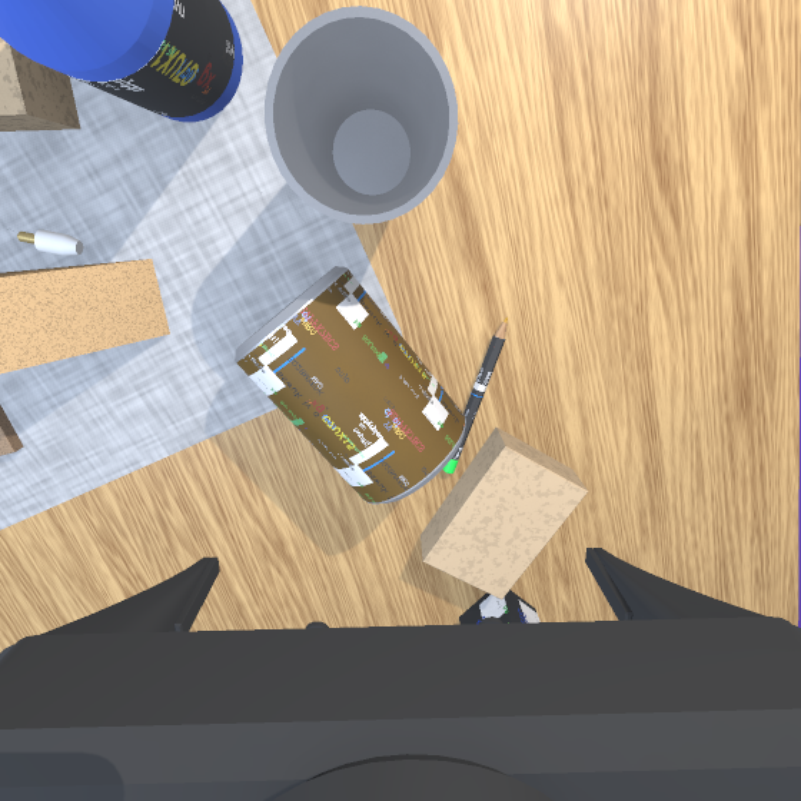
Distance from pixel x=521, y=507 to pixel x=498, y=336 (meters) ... 0.104 m
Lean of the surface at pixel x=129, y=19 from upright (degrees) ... 31°
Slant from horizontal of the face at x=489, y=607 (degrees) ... 90°
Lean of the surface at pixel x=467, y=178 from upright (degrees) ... 90°
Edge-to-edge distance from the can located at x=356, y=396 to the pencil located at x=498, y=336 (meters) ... 0.015 m
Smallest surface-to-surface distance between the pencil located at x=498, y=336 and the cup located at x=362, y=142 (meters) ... 0.091 m
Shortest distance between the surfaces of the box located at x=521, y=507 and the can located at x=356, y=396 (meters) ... 0.031 m
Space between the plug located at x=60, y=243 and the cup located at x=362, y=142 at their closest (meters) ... 0.141 m
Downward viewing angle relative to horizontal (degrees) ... 70°
